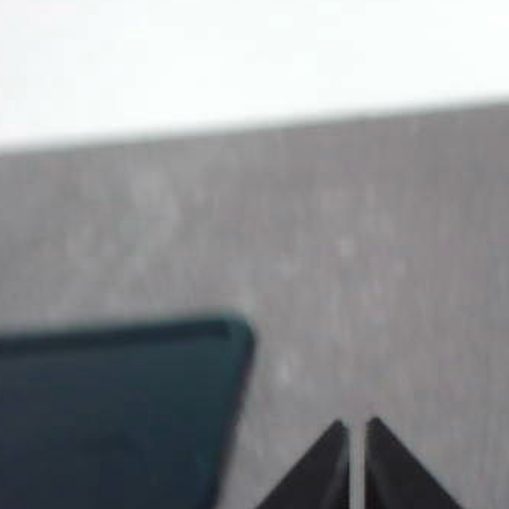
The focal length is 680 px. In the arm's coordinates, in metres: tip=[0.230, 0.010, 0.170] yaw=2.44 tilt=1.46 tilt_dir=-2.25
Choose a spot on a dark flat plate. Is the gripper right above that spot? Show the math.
Dark flat plate: at (41, 434)
Where the gripper would land: below the picture
Error right in the picture ~ -0.186 m
Error up in the picture ~ 0.182 m
Picture right, in the arm's axes = (cos(yaw), sin(yaw)) = (cos(2.44), sin(2.44)) = (-0.764, 0.645)
Picture up, in the arm's axes = (-sin(yaw), cos(yaw)) = (-0.645, -0.764)
Move = error right * picture right + error up * picture up = -0.186 * (-0.764, 0.645) + 0.182 * (-0.645, -0.764) = (0.025, -0.259) m
Target = tip + move = (0.230, 0.010) + (0.025, -0.259) = (0.255, -0.249) m
Length of the move = sqrt(0.025**2 + (-0.259)**2) = 0.260 m
Lined up (within 0.02 m)? 0.260 >= 0.02, so no
